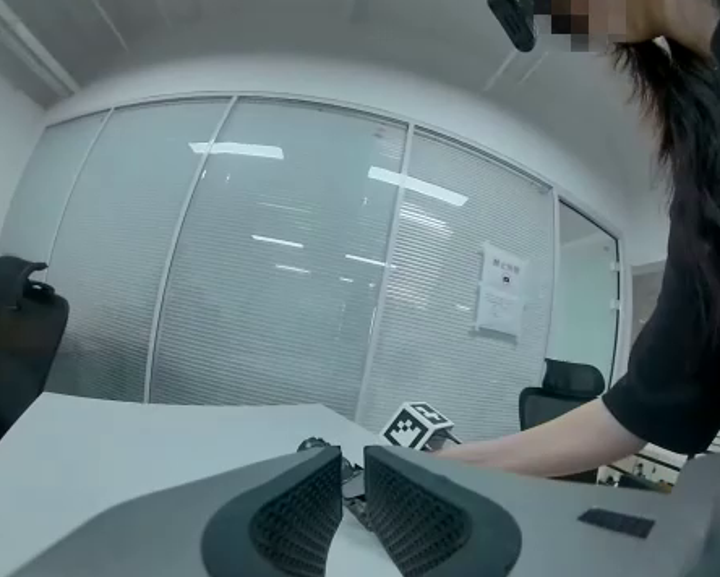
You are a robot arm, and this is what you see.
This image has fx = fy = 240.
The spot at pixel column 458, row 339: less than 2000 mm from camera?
Yes.

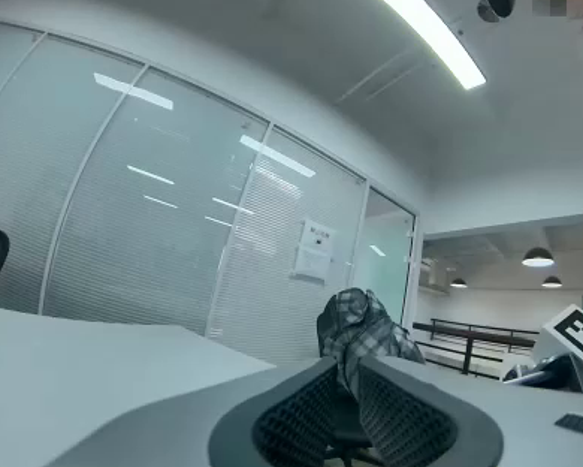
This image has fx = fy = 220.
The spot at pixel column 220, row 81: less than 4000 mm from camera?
Yes.

